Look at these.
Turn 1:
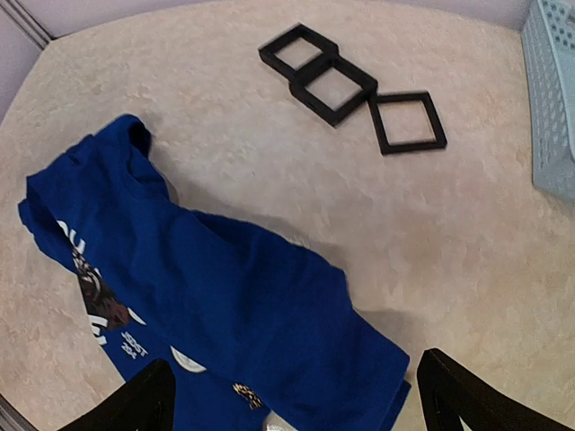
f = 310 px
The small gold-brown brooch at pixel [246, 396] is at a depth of 20.8 cm.
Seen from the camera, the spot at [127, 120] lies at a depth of 30.2 cm.
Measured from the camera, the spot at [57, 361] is 27.0 cm away.
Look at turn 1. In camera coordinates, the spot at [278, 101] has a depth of 32.4 cm.
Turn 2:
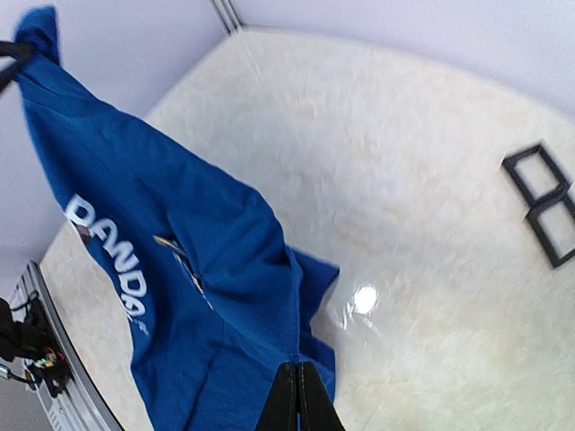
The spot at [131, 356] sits 33.7 cm from the camera.
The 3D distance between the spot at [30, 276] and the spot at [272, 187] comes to 56.6 cm.
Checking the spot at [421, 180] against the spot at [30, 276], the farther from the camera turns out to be the spot at [30, 276].
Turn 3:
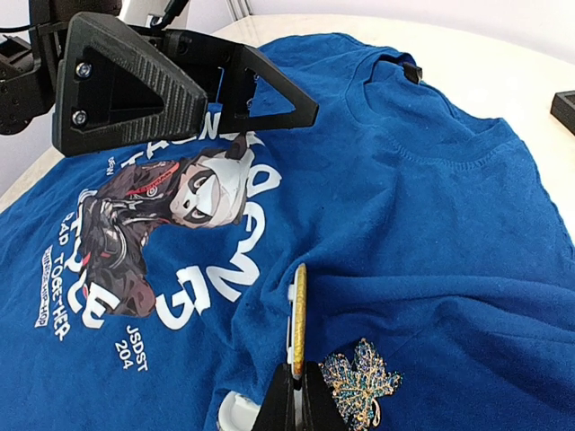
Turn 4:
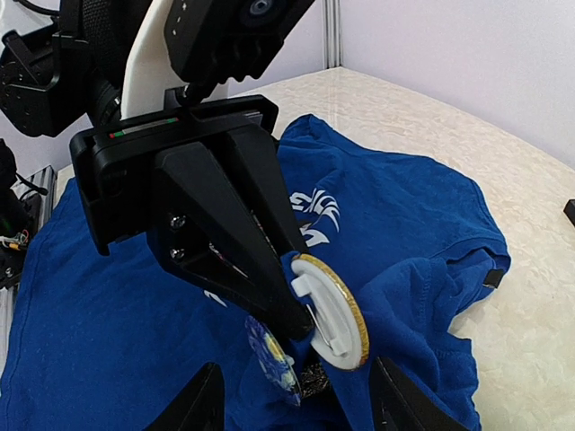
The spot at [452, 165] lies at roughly 37.1 cm from the camera.
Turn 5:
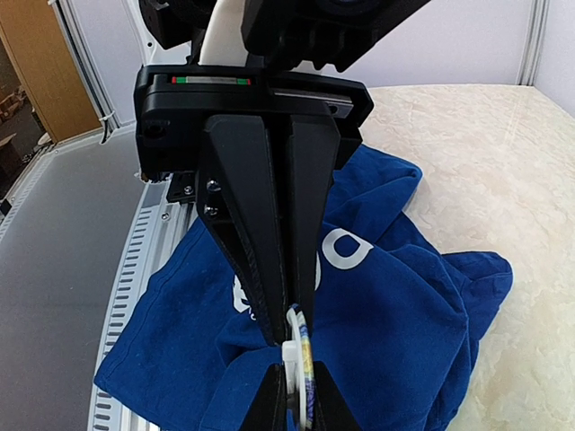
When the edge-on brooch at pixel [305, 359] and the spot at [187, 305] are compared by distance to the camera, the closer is the edge-on brooch at pixel [305, 359].
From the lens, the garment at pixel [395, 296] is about 16.6 cm away.
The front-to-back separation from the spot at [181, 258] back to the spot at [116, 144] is 23.0 cm.
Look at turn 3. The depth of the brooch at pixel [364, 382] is 11.3 cm.
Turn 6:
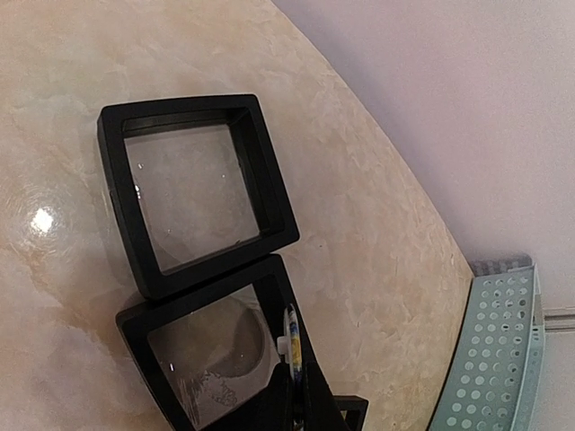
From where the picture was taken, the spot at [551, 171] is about 19.3 cm away.
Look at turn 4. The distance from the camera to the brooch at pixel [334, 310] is 8.6 cm.
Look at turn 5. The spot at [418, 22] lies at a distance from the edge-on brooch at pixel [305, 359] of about 65.9 cm.
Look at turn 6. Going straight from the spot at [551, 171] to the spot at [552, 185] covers 1.8 cm.
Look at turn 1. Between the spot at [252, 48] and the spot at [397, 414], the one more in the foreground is the spot at [397, 414].
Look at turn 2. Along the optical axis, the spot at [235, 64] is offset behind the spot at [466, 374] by 32.0 cm.
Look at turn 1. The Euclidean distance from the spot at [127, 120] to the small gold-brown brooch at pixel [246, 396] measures 30.4 cm.
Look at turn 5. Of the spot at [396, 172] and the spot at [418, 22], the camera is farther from the spot at [418, 22].
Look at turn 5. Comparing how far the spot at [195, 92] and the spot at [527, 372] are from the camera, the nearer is the spot at [195, 92].
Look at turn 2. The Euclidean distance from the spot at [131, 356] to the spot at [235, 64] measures 53.9 cm.
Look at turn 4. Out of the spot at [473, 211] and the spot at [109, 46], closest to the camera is the spot at [109, 46].
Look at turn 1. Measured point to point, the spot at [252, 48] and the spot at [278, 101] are 10.3 cm apart.
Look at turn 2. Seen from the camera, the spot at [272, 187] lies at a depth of 38.7 cm.
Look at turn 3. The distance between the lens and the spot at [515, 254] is 12.9 cm.
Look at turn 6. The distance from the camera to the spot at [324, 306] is 16.4 cm.
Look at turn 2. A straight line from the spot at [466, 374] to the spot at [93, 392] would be 47.1 cm long.
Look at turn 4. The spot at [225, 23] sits 6.7 cm from the camera.
